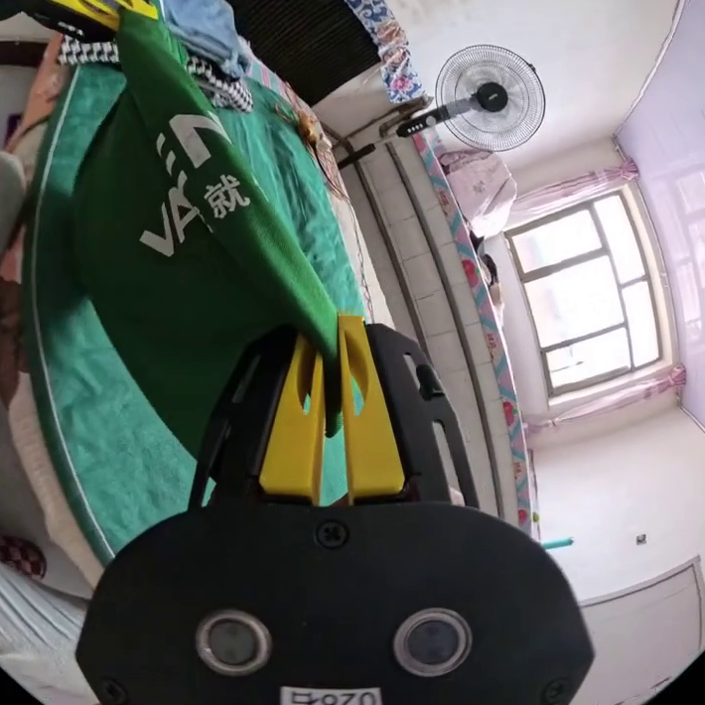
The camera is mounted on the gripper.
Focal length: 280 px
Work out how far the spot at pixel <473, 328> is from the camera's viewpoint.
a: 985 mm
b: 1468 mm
b
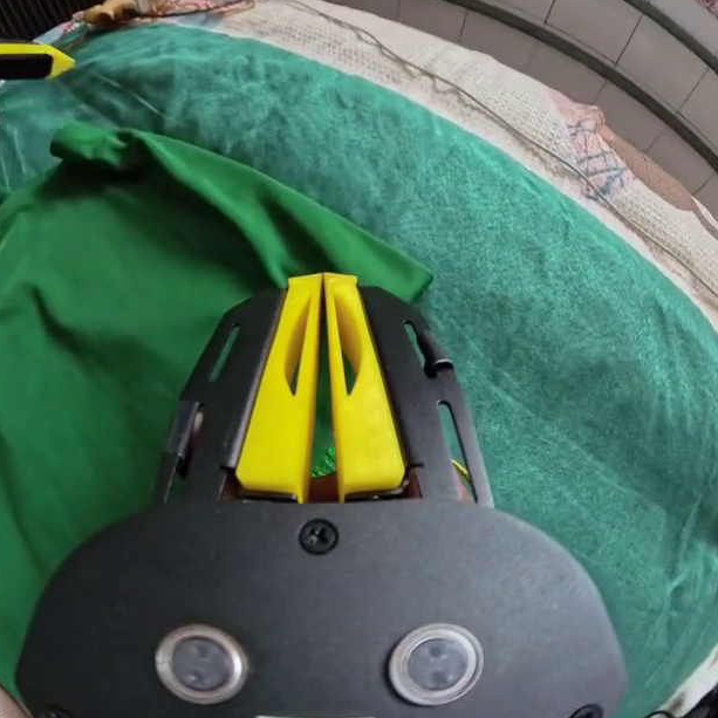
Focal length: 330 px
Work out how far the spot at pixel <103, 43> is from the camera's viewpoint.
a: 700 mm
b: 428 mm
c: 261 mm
c
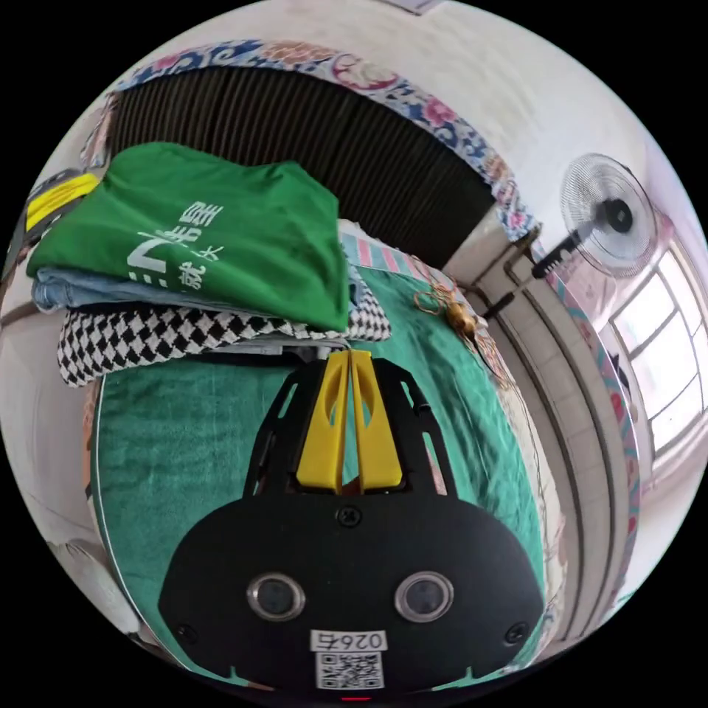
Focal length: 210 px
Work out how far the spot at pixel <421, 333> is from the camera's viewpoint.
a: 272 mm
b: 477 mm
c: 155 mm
b
